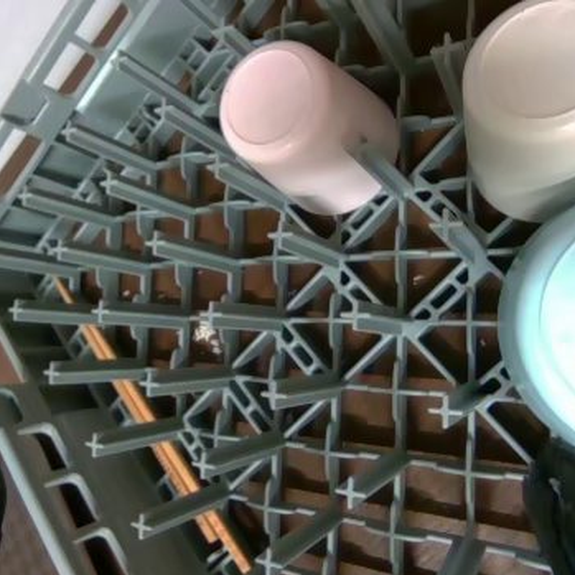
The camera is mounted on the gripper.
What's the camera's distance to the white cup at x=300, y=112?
0.235 m
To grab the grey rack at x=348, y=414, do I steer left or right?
right
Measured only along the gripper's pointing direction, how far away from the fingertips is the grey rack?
0.186 m
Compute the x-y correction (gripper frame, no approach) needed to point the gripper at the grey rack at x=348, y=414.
right by 0.053 m, then down by 0.124 m
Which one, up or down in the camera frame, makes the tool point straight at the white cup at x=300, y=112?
up
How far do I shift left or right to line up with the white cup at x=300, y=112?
right by 0.018 m
